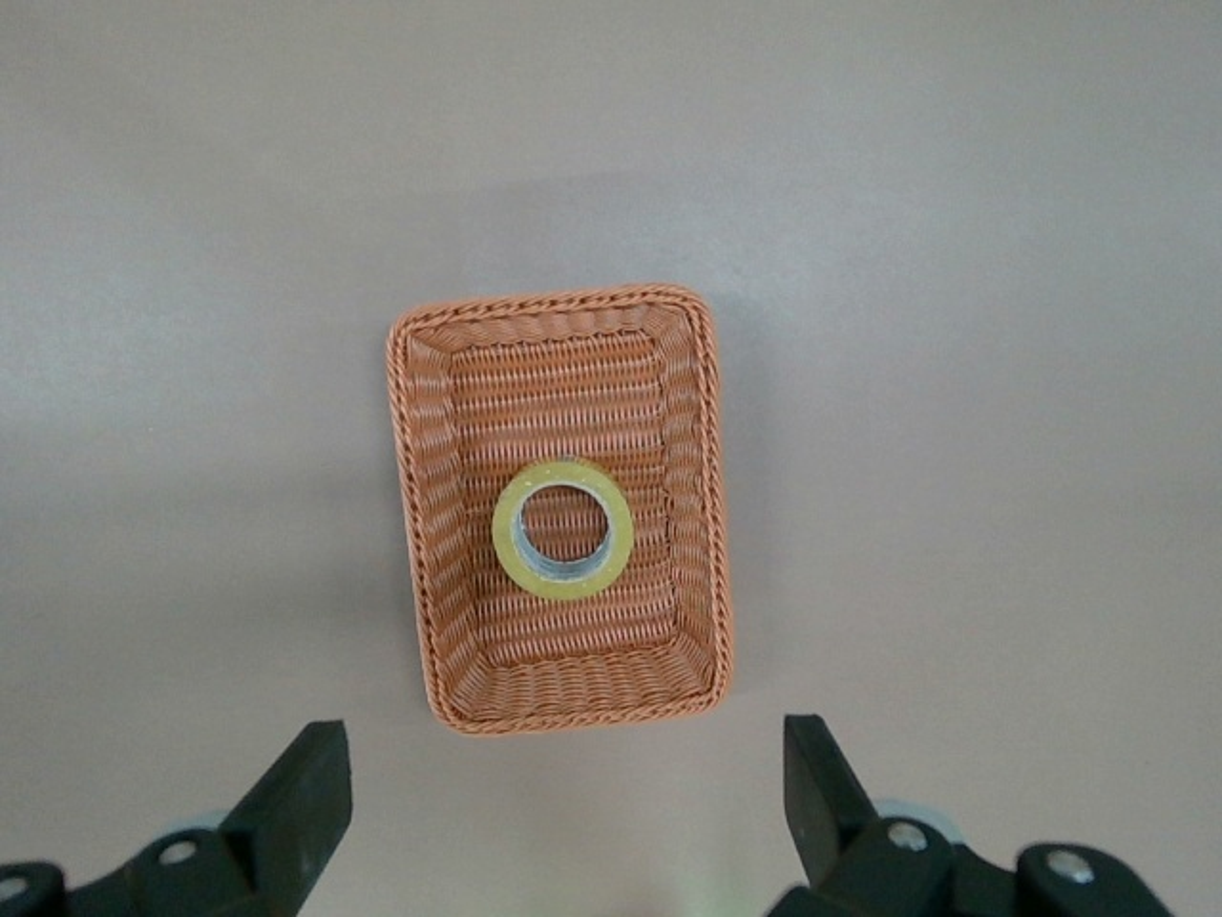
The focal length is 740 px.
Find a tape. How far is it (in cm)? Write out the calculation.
Pixel: (548, 577)
Edge pixels: (493, 529), (632, 529)
Apparent size = 632 - 493 = 139 px
Physical size: about 10.8 cm
Distance from the camera = focal length * physical size / apparent size = 740 * 10.8 / 139 = 57.5 cm
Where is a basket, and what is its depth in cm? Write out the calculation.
Pixel: (600, 377)
Edge pixels: (546, 295), (583, 724)
Apparent size = sqrt((583 - 546)^2 + (724 - 295)^2) = 431 px
Physical size: about 33.8 cm
Distance from the camera = focal length * physical size / apparent size = 740 * 33.8 / 431 = 58.0 cm
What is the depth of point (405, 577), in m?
0.633
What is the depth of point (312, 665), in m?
0.642
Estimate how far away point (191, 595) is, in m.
0.631
